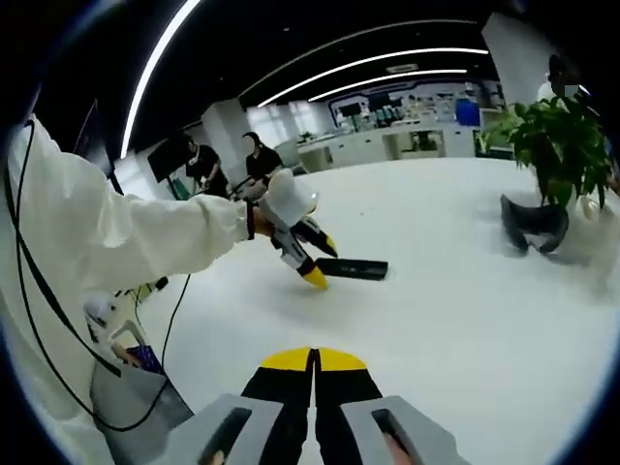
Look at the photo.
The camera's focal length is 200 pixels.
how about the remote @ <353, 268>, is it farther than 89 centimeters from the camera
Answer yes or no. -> no
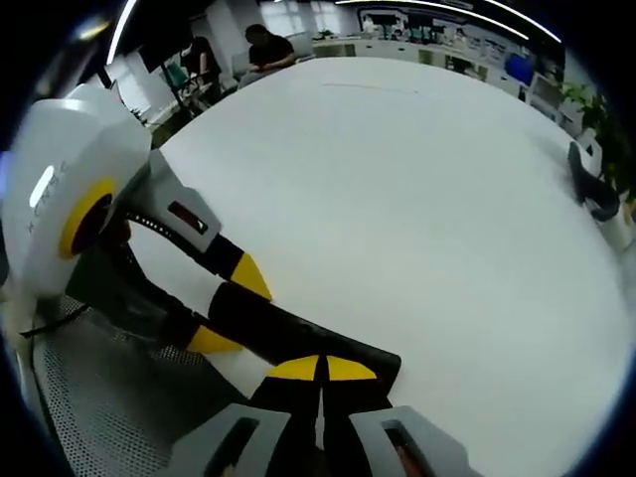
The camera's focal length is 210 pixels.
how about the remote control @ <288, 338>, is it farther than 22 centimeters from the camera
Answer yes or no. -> no
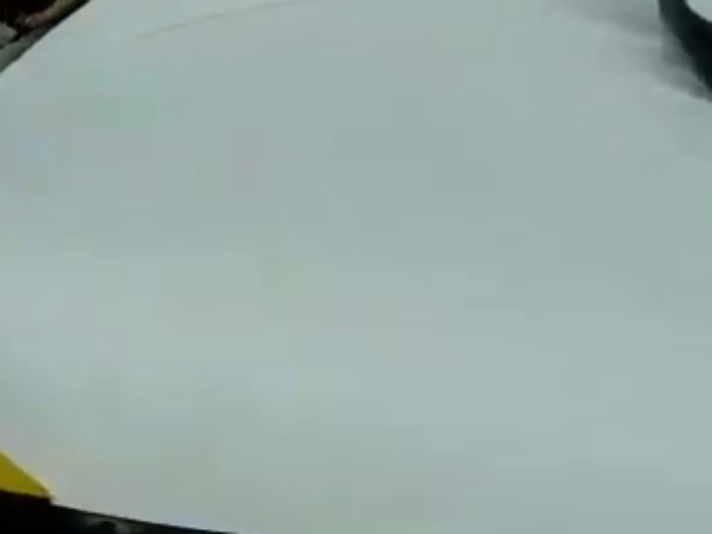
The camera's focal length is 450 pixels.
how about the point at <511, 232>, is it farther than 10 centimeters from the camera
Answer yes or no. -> yes
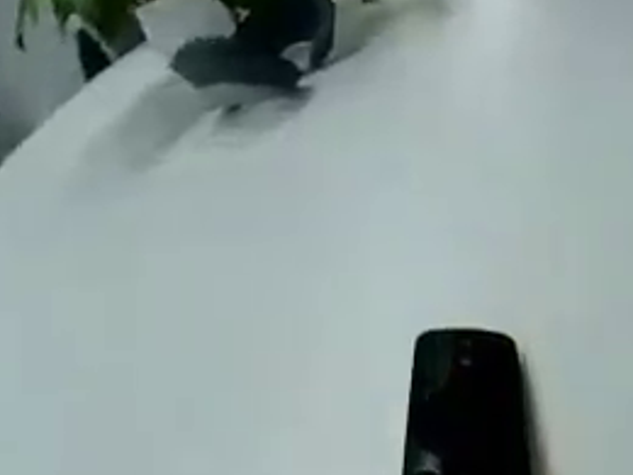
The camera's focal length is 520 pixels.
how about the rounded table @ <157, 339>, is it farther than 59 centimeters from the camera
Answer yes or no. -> no
